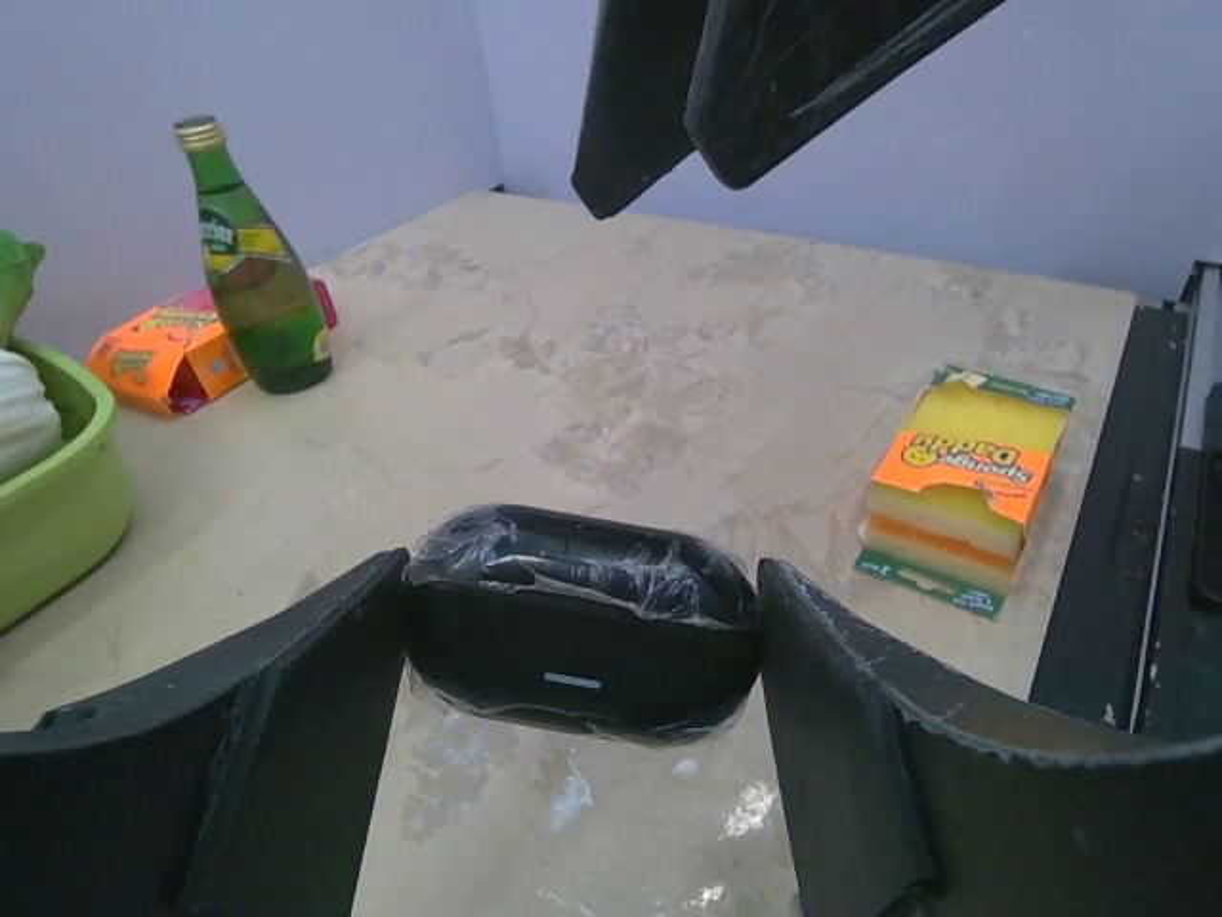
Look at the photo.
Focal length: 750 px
Input: On a crowded shelf, which would be easier to squeeze into a gap, the sponge pack or the black charging case @ (548, 619)?
Output: The black charging case.
Input: From a fixed spot the same distance from both, which of the black charging case @ (548, 619) or the sponge pack would need less zoom to fill the frame?
Output: The sponge pack.
